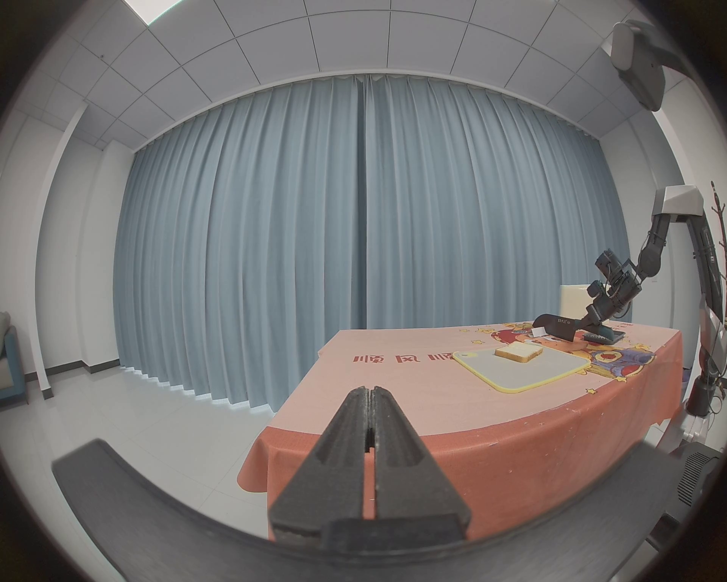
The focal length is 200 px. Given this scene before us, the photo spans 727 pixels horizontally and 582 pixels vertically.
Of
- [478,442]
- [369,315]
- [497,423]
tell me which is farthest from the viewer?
[369,315]

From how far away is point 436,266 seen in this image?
1.218 m

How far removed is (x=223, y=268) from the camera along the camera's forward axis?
49.67 inches

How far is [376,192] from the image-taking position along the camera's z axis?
1.202 m

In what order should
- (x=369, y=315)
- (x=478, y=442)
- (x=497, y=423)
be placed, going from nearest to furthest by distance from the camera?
(x=478, y=442)
(x=497, y=423)
(x=369, y=315)

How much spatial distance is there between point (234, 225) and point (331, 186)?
0.768 m

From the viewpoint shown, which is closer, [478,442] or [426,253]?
[478,442]

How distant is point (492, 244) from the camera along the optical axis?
1.219m

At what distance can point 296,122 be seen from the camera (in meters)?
1.236

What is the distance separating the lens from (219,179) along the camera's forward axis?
125.3cm

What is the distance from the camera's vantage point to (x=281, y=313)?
1277 mm

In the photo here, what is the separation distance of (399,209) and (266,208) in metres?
0.898

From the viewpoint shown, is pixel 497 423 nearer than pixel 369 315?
Yes

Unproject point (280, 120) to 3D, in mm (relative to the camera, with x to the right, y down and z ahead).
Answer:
(-672, -1393, 1229)

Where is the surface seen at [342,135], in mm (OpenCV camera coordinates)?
(-147, -1144, 1224)

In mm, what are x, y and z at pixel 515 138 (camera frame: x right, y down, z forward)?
(1344, -1335, 1174)

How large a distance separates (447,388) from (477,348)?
23.5 centimetres

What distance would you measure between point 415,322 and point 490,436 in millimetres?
1141

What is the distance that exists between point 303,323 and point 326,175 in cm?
100.8

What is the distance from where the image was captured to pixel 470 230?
121.5 centimetres

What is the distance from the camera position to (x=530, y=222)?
3.849 feet

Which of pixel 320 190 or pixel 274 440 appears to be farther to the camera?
pixel 320 190

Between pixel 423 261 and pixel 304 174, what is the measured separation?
1.014 metres
